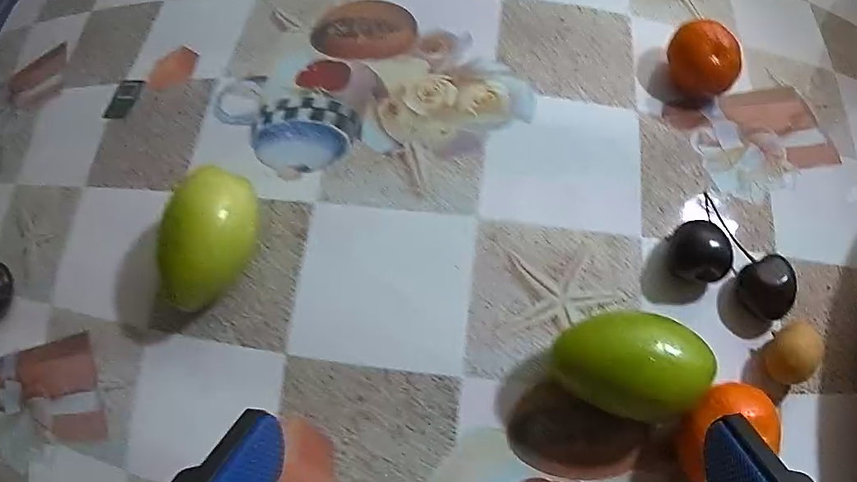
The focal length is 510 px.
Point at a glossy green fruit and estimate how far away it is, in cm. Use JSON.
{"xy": [634, 363], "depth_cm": 15.3}
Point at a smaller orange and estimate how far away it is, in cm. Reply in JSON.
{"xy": [702, 48], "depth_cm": 19.8}
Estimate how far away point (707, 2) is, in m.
0.244
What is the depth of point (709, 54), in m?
0.197
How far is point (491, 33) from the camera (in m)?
0.226
